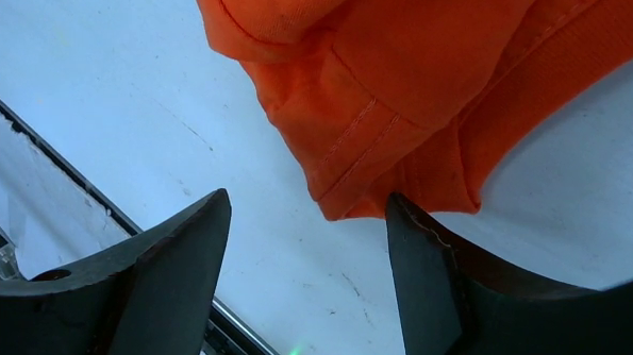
- distance, fingertips to the fabric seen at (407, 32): 7.1 cm
